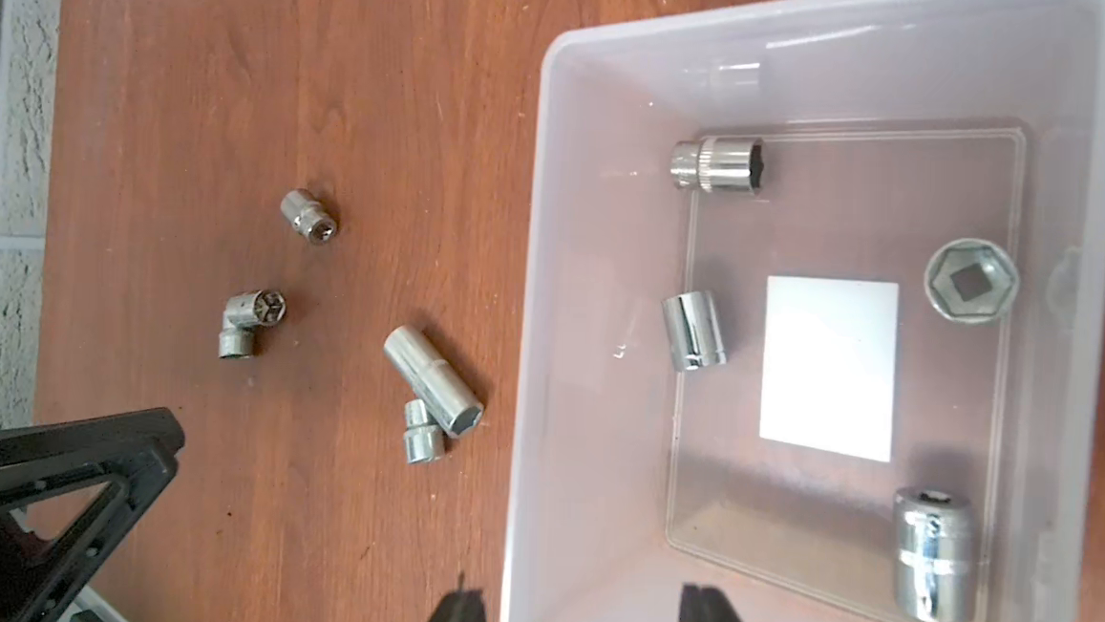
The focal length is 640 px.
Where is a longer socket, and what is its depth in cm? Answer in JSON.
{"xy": [455, 408], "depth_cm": 24.8}
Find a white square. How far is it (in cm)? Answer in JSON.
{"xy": [830, 320], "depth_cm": 18.2}
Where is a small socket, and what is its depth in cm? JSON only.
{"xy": [302, 209], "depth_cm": 30.9}
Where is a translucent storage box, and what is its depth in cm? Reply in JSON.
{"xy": [932, 101], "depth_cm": 15.7}
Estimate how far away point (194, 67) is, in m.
0.408
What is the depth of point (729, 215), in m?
0.200
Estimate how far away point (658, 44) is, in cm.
14.4
